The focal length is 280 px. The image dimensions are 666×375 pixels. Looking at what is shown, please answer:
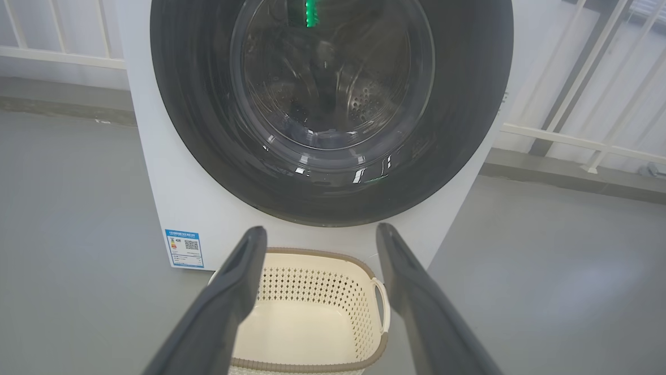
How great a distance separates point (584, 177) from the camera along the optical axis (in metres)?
1.351

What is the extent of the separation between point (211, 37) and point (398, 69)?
25.8 centimetres

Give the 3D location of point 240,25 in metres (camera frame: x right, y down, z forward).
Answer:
(-0.121, -0.214, 0.356)

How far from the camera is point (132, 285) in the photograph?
1.786 ft

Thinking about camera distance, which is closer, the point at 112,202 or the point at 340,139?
the point at 340,139

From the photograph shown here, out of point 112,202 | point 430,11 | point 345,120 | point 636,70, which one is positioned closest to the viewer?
point 430,11

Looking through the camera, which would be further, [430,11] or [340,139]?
[340,139]

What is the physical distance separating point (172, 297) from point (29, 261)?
0.313 m

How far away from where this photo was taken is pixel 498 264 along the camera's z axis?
2.577ft

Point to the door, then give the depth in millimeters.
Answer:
(464,98), 372 millimeters

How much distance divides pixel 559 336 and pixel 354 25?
0.781 m

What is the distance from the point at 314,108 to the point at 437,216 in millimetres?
308

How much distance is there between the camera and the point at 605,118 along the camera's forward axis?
1.340 meters

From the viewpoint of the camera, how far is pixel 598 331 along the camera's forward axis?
0.641 metres

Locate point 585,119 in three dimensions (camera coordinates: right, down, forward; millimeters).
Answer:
(1270, -340, 1345)

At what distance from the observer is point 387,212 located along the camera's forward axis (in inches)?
18.15

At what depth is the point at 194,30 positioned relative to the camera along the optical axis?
32.9 cm

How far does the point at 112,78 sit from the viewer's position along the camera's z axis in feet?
3.337
